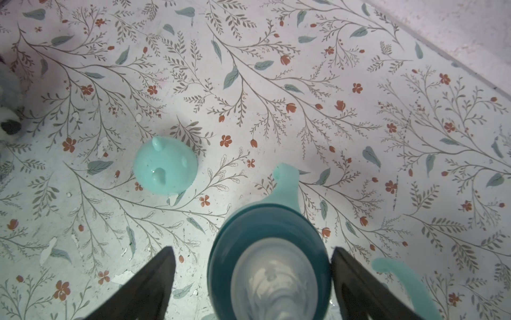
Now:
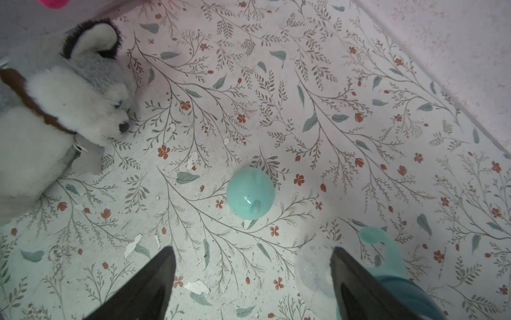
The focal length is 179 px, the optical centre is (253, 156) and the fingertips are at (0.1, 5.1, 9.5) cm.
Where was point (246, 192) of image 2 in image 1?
[147, 164]
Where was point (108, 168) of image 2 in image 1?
[8, 176]
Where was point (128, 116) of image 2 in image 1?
[17, 114]
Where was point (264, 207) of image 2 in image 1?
[175, 176]
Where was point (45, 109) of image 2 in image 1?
out of view
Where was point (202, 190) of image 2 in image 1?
[117, 176]
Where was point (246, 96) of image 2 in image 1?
[155, 64]
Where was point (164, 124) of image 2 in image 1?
[66, 115]
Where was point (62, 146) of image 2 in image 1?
out of view
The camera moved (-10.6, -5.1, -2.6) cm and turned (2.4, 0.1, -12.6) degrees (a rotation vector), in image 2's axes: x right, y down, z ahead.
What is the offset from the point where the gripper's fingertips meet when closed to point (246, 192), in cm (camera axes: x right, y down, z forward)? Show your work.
Same point in image 1: (147, 164)
Lens distortion: small
Corrected for the turn = (147, 164) rotated by (-2.4, -0.1, 12.6) degrees = (147, 148)
Parallax in x = 147 - 246 = -99 px
Pixels from centre = 147 - 253 = -106 px
Depth = (focal length * move right - pixels from centre * move ahead) / parallax = (179 * (-10.6) - (-106) * (-2.6)) / (-99) = (-1897.4 - 275.6) / (-99) = -2173 / (-99) = 21.9 cm
Right of the camera ≈ -0.8 cm
Down from the camera ≈ 4.1 cm
From the fingertips = (right, down, depth) - fingertips = (-0.8, 4.1, 21.9) - (0.1, 5.1, 9.5) = (-0.9, -1.0, 12.4) cm
Would closing now pinch that exact spot? no
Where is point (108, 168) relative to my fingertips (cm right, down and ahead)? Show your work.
Same point in image 1: (8, 176)
Lens distortion: small
Corrected for the turn = (8, 176) rotated by (-2.4, -0.1, 12.6) degrees = (8, 129)
Parallax in x = 8 - 108 = -100 px
Pixels from centre = 8 - 253 = -245 px
Depth = (focal length * move right - pixels from centre * move ahead) / parallax = (179 * (-10.6) - (-245) * (-2.6)) / (-100) = (-1897.4 - 637) / (-100) = -2534.4 / (-100) = 25.3 cm
Right of the camera ≈ -20.6 cm
Down from the camera ≈ 1.6 cm
From the fingertips = (right, down, depth) - fingertips = (-20.6, 1.6, 25.3) - (0.1, 5.1, 9.5) = (-20.7, -3.5, 15.8) cm
Would closing now pinch that exact spot? no
